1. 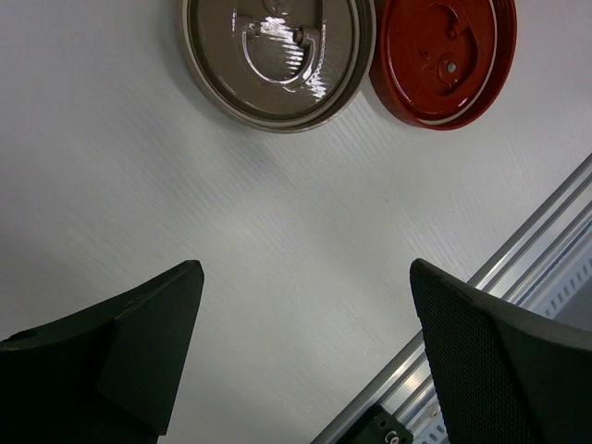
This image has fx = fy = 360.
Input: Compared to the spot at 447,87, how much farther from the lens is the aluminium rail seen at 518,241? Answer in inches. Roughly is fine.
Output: 3
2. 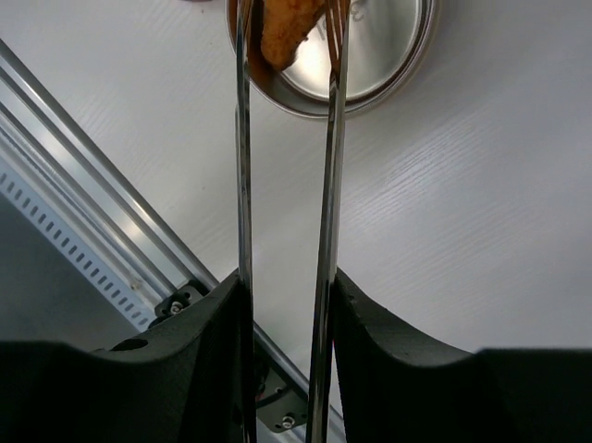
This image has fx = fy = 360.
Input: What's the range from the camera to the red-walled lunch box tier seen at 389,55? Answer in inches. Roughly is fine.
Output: 9
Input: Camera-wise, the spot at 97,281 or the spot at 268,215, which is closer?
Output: spot at 268,215
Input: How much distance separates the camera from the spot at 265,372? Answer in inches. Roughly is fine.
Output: 15
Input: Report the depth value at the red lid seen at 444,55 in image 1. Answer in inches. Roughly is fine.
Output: 10
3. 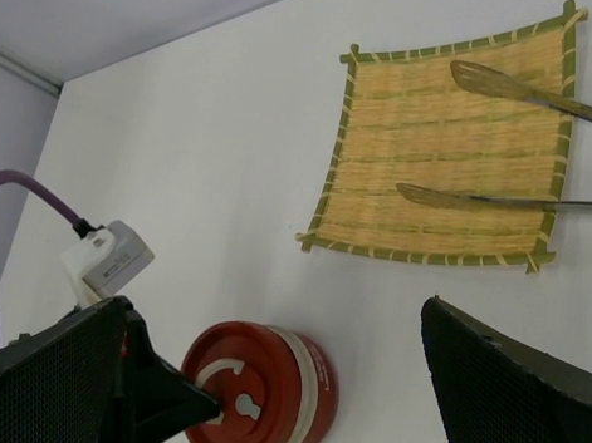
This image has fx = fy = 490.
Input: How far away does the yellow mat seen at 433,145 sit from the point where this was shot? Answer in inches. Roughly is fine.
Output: 18
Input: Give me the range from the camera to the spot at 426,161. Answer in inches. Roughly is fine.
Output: 17
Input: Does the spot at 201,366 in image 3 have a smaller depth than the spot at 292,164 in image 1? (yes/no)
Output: No.
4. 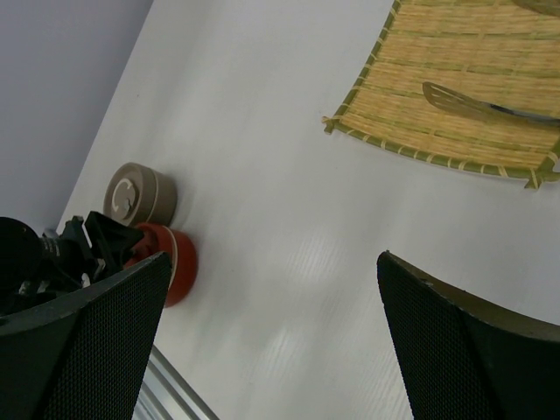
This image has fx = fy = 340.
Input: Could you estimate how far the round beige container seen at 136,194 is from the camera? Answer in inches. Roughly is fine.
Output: 20
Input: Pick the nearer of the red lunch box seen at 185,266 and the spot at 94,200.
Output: red lunch box seen at 185,266
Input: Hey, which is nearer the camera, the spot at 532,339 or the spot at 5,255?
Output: spot at 532,339
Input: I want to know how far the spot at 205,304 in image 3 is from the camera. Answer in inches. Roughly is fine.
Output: 22
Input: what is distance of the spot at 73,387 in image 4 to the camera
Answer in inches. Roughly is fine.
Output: 3
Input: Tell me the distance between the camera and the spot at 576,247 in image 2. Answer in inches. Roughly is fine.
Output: 10
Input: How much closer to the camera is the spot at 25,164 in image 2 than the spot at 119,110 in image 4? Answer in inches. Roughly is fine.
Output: 17
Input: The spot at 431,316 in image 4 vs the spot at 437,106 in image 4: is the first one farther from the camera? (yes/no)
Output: No.
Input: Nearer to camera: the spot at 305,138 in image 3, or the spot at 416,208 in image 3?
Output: spot at 416,208 in image 3
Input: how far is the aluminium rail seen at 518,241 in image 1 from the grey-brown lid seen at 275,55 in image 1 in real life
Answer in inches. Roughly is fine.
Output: 12
